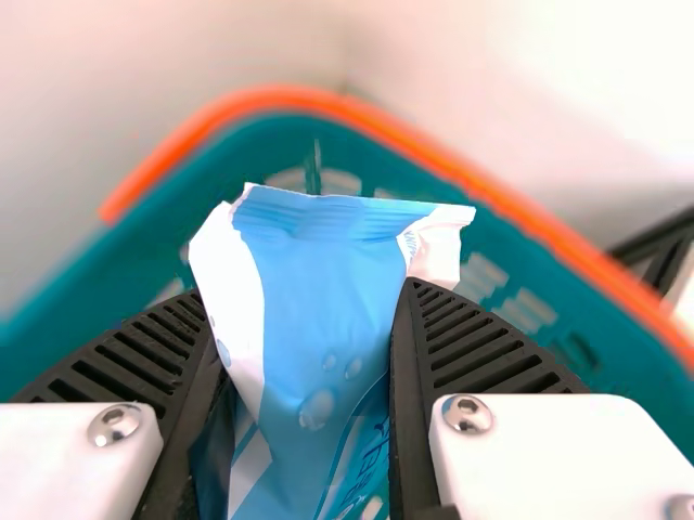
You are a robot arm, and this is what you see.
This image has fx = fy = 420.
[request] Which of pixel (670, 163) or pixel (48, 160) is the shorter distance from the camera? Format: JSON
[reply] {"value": "pixel (48, 160)"}
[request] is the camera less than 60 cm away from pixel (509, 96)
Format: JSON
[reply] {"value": true}
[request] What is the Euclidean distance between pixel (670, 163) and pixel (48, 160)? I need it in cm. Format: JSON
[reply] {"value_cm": 39.6}
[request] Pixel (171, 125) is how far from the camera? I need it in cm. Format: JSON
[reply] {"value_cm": 27.1}
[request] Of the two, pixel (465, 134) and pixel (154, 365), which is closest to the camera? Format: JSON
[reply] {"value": "pixel (154, 365)"}
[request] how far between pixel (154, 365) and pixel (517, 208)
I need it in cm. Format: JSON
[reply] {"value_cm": 17.4}
